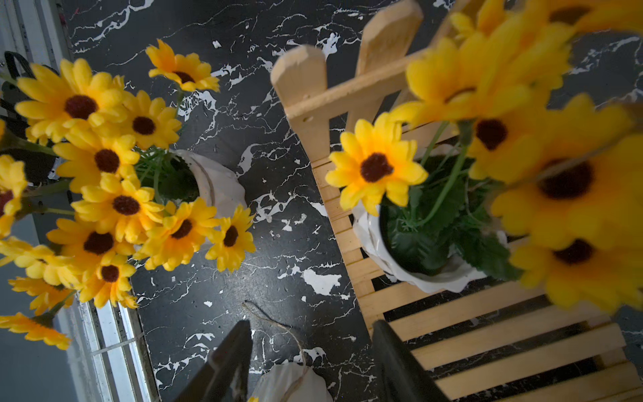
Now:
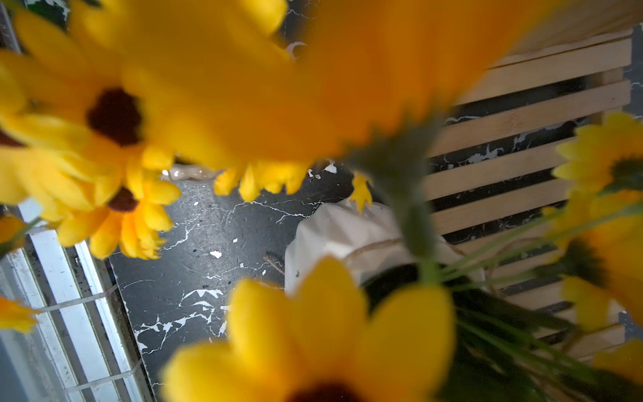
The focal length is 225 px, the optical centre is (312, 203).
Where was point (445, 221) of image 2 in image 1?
hidden
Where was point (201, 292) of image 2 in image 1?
[199, 336]
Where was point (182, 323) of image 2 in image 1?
[186, 362]
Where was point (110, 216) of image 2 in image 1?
[104, 285]
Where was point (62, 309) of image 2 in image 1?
[109, 351]
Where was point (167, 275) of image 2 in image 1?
[175, 323]
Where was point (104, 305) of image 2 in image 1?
[134, 347]
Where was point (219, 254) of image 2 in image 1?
[210, 304]
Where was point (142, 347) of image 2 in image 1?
[158, 383]
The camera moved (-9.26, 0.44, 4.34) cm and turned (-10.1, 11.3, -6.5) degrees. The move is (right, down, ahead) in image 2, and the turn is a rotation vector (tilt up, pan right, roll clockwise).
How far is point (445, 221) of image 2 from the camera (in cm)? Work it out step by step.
In image 1: hidden, so can't triangulate
Depth ~ 19.0 cm
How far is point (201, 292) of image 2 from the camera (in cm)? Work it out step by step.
In image 1: (199, 336)
Lens distortion: small, but non-square pixels can throw off triangulation
Depth ~ 20.1 cm
